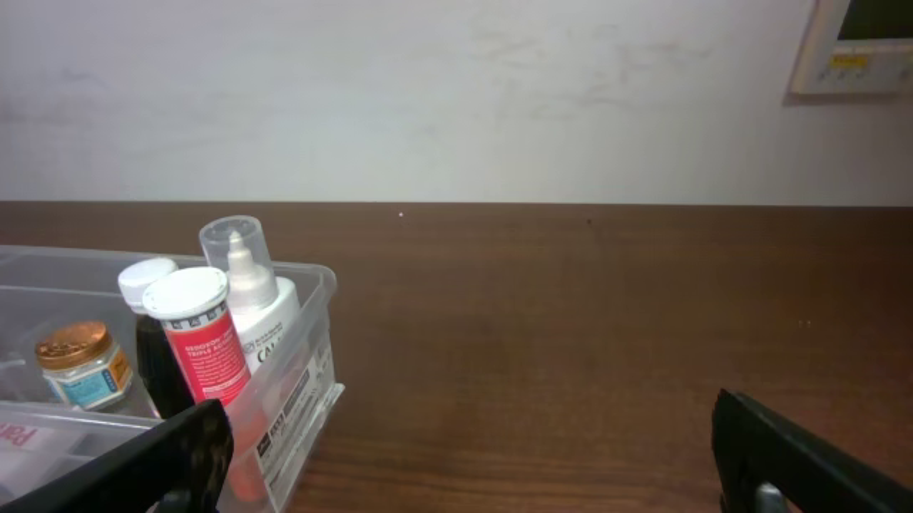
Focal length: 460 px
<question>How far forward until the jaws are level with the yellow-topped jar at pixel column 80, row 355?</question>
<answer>Around 17.3 cm forward.</answer>
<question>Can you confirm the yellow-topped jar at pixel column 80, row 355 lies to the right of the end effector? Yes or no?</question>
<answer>no</answer>
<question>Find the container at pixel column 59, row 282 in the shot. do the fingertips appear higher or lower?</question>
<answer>The fingertips are lower in the shot.</answer>
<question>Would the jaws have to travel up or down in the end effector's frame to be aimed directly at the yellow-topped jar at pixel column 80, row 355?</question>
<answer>The gripper should go down.</answer>
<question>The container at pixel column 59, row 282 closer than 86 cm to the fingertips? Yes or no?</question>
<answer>yes</answer>
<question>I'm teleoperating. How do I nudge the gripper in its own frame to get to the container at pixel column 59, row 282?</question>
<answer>Go 28.4 cm left, 8.4 cm down and 21.7 cm forward.</answer>
